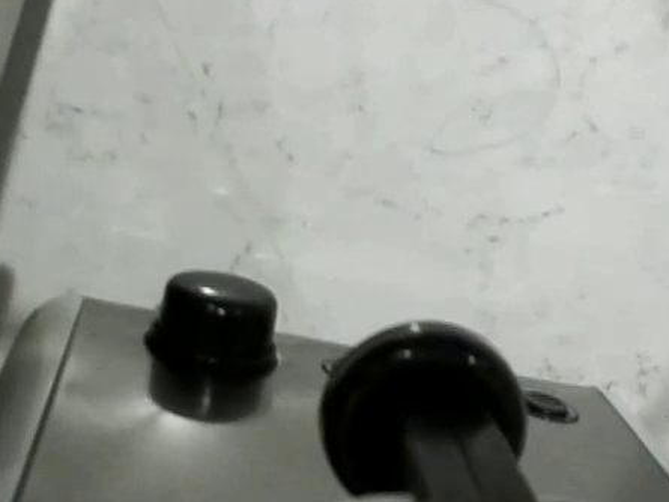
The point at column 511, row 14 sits 11.0in from the camera.
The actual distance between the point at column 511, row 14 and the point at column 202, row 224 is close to 3.6in.
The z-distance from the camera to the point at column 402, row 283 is 11.6in.
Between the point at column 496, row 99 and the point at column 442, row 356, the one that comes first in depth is the point at column 442, row 356.
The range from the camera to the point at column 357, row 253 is 11.4in.
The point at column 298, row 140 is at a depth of 11.1in.
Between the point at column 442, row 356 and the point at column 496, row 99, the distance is 4.6in.
